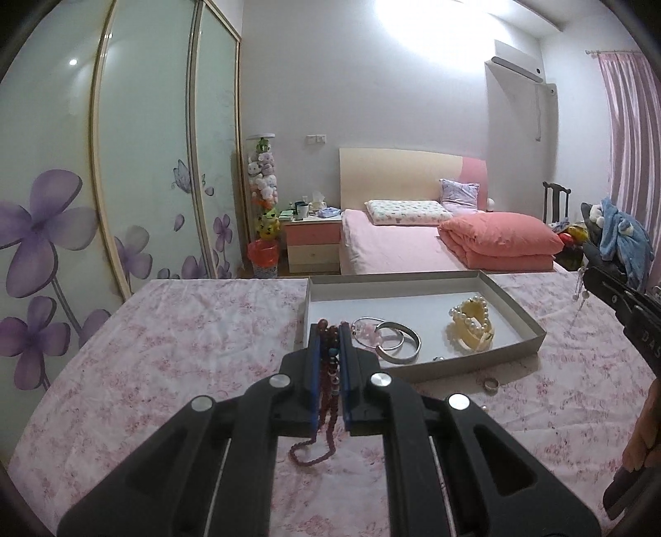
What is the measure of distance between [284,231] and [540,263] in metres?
1.938

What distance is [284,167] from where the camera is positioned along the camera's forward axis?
2109mm

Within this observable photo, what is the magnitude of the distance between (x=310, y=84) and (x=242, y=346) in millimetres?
2277

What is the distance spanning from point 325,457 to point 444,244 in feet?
5.063

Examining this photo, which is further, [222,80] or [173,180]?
[222,80]

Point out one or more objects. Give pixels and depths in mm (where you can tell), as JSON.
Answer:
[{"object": "dark red bead necklace", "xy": [328, 367]}, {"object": "ring", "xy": [491, 384]}, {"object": "table", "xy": [165, 350], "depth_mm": 292}]

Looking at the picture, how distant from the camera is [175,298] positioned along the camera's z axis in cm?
42.3

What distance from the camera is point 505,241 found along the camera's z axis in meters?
1.087

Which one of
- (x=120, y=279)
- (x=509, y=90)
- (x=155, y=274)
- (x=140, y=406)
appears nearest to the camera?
(x=140, y=406)

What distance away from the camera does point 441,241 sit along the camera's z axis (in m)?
1.543

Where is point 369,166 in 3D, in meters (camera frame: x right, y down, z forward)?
(0.348, -0.894, 2.058)

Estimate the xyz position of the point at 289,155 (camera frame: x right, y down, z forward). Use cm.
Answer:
(-35.2, -100.9, 206.5)

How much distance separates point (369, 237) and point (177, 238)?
1.156 meters

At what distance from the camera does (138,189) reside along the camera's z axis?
0.813m

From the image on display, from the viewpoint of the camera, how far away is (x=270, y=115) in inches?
74.92

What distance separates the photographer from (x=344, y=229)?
1888 millimetres

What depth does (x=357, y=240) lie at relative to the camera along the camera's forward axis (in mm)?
1558

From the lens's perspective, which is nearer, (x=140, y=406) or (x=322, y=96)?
(x=140, y=406)
